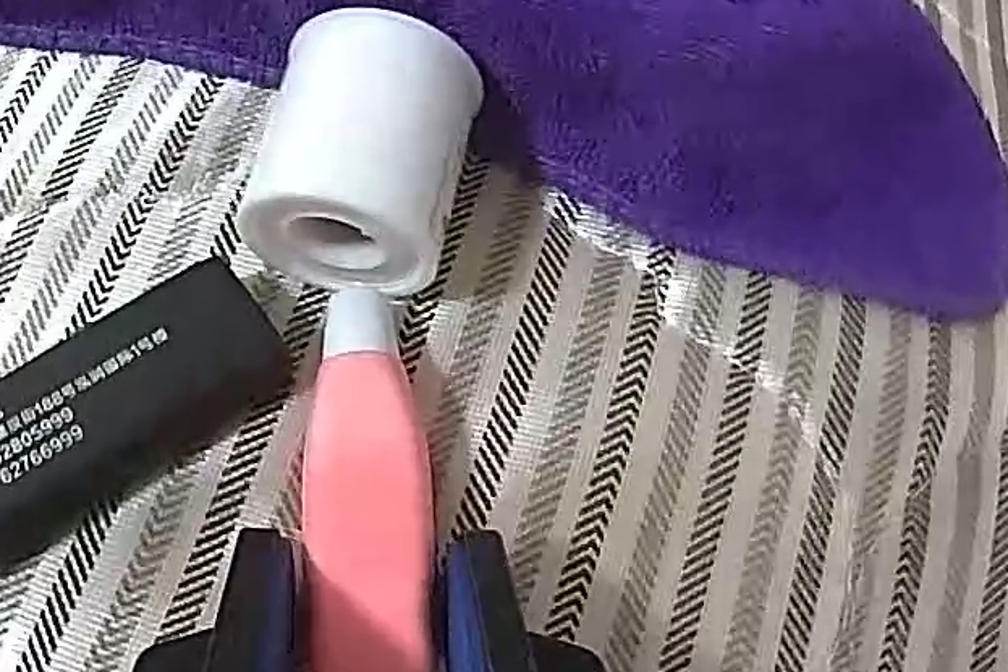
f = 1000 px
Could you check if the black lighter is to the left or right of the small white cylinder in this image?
left
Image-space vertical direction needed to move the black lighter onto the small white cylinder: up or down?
up
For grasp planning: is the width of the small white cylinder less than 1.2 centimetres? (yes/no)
No.
